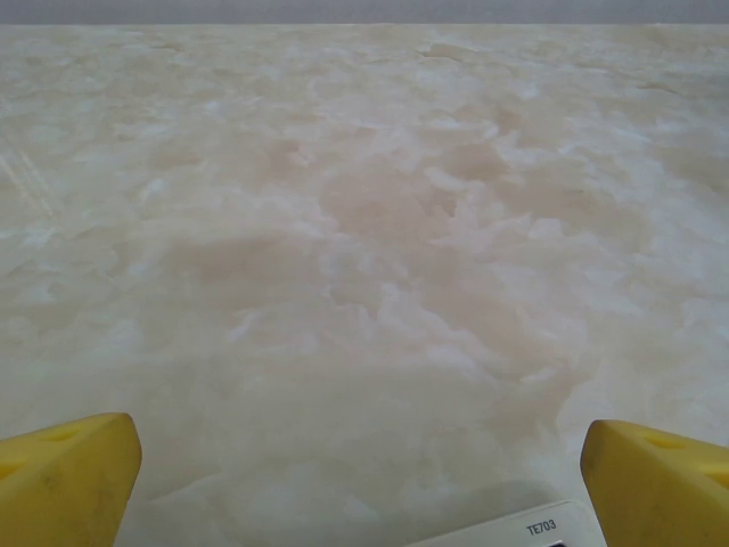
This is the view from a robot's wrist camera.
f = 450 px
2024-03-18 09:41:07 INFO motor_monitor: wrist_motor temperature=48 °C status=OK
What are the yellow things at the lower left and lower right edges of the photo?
Gripper fingers
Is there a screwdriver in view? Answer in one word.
No
Which is the more faraway one, the spot at pixel (508,374) or the spot at pixel (60,144)?
The spot at pixel (60,144)
I'd like to know the distance between the spot at pixel (508,374) and the spot at pixel (155,504).
13.0 cm
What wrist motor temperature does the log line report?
48 °C
how far away is the spot at pixel (60,144) from the marbled table located at (365,228)
19.2 cm
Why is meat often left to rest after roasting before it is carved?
Resting helps the meat hold on to its juices when it is cut.
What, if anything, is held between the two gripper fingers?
The gripper is not visibly holding anything.
